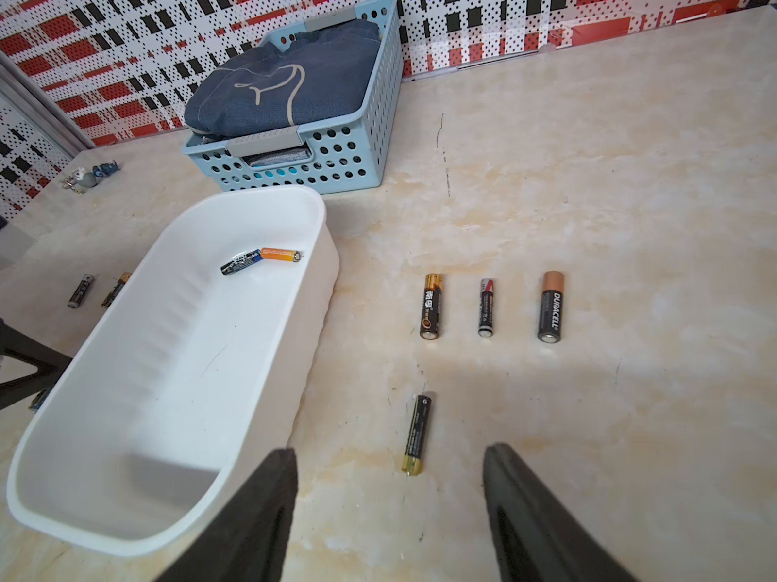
> To point my fingers straight at the blue basket at 345,140, up or down in my image?
(A) up
(B) down
(A)
> What is the lateral distance, with direction, from the gripper tips to the orange-yellow battery at 271,253?
(A) 4.7in left
(B) 4.7in right
(A)
> How far ahead of the fingertips is the orange-yellow battery at 271,253, measured along the gripper's pointing direction?
(A) 36.8in
(B) 9.7in
(C) 18.9in
(B)
> Along the approach axis, how far is the blue basket at 345,140 ahead of the jaws?
(A) 10.9in
(B) 6.7in
(C) 18.0in
(D) 4.0in
(A)
> Looking down from my wrist, is the blue basket at 345,140 off to my left?
(A) Yes
(B) No
(A)
